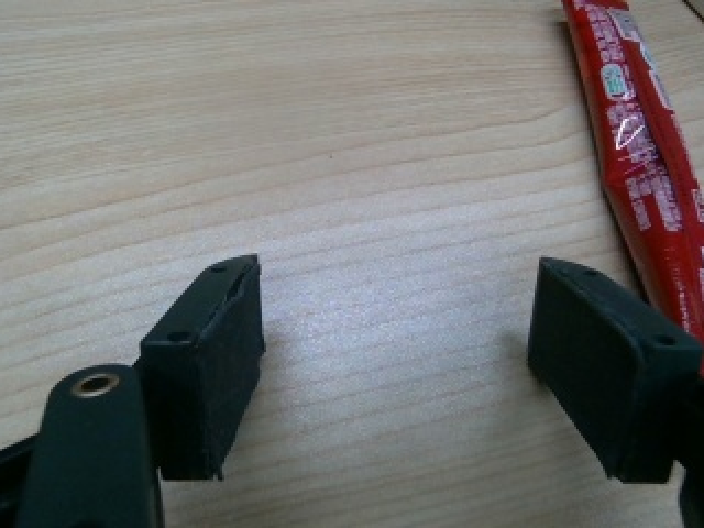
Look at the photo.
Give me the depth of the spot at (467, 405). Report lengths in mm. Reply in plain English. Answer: It's 103 mm away.
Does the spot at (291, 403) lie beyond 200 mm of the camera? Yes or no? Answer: no
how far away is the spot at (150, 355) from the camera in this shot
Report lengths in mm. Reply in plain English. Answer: 65 mm or so.
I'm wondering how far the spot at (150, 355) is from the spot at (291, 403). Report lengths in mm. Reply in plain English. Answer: I'd say 44 mm.
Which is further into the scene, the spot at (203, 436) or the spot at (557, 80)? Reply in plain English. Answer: I think the spot at (557, 80).
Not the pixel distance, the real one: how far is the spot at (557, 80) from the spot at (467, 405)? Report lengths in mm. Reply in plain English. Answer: ~112 mm
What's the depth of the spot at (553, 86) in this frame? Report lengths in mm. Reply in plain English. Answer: I'd say 153 mm.
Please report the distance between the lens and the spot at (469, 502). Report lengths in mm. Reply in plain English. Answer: Estimated at 94 mm.
